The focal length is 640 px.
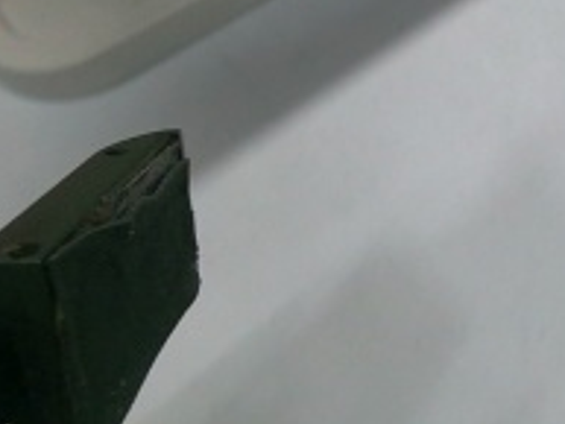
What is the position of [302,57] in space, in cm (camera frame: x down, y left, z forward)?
(-4.2, -0.6, 17.2)

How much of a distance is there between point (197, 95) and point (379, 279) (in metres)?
0.068

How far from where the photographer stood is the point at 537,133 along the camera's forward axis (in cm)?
15.5

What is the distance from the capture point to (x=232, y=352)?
5.49 inches

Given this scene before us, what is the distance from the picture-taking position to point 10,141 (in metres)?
0.168

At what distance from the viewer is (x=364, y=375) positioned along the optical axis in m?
0.134

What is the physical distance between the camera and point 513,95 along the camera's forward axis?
16.0 centimetres

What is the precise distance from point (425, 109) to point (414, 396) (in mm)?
72

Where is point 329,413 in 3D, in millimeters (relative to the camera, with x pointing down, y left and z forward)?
(41, -10, 132)

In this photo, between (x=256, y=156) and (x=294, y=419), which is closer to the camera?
(x=294, y=419)

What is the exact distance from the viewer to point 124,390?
8.0cm

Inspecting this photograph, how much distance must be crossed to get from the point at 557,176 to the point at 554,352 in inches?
1.74

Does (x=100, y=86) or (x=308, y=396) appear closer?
(x=308, y=396)

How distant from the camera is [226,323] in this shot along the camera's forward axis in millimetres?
142

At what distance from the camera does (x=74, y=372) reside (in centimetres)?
7.2

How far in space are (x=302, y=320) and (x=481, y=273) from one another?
4.1cm

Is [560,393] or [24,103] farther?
[24,103]

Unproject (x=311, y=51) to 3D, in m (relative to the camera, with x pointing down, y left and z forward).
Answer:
(-0.044, -0.008, 0.173)

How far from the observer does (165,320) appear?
0.089 m

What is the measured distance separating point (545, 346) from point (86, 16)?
0.139 m

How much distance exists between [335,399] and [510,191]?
0.210 feet
